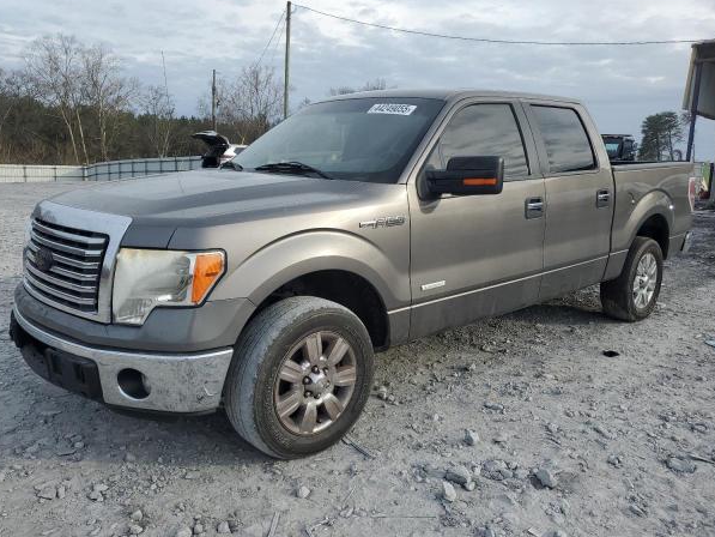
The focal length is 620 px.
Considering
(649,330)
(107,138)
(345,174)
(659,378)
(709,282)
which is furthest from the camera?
(107,138)

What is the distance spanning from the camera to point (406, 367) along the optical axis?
429 cm

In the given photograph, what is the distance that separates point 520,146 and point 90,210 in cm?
275

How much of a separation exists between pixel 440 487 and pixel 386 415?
2.52 feet

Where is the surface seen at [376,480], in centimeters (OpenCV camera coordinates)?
(9, 99, 291)

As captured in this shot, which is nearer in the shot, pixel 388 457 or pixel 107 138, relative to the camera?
pixel 388 457

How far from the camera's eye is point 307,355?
301cm

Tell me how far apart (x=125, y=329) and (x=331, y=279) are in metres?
1.11

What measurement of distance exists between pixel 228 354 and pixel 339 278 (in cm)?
81

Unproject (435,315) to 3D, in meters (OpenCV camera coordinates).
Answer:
(0.46, 0.28, 3.67)

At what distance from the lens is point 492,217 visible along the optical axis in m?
3.87

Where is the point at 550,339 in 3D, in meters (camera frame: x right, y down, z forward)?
(1.54, 0.57, 4.98)

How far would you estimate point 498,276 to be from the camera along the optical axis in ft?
13.1

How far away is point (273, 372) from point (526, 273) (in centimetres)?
208

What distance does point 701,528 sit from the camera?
8.47ft

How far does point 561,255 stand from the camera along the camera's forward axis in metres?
4.47

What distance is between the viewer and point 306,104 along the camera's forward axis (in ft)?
15.4

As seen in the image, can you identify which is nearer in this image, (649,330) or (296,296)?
(296,296)

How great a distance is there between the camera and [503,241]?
397 cm

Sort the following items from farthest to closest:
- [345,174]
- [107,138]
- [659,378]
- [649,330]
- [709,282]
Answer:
[107,138]
[709,282]
[649,330]
[659,378]
[345,174]

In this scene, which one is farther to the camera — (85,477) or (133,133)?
(133,133)

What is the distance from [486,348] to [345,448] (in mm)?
1860

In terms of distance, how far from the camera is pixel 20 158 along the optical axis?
41.9m
